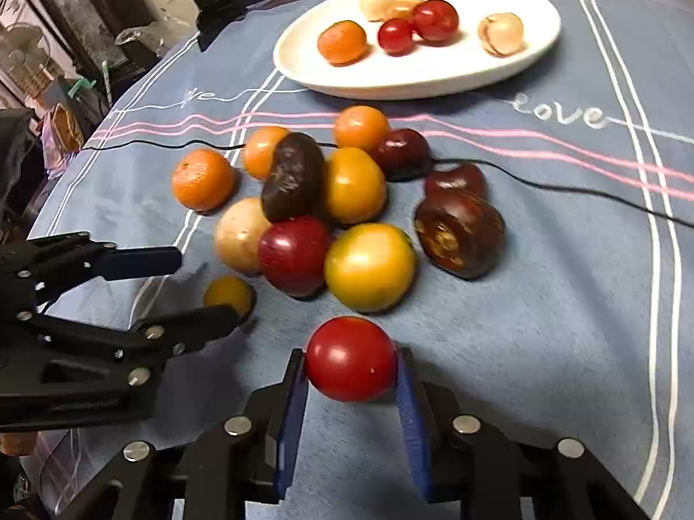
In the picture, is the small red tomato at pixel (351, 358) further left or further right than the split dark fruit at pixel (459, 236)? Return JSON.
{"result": "left"}
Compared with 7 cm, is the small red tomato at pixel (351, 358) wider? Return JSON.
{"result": false}
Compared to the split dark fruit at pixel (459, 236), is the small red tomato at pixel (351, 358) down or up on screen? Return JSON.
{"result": "down"}
